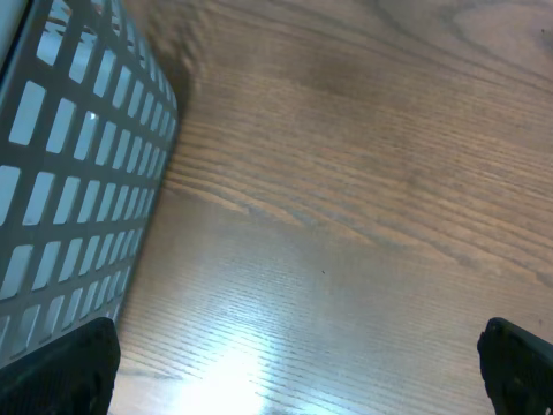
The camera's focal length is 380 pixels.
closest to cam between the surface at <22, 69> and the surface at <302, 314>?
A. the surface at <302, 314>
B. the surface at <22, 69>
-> B. the surface at <22, 69>
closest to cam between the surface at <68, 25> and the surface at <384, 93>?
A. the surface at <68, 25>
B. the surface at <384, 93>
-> A. the surface at <68, 25>
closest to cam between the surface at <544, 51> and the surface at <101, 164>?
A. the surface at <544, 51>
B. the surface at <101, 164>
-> B. the surface at <101, 164>
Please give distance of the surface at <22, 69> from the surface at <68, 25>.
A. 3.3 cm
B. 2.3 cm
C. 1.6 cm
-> A. 3.3 cm
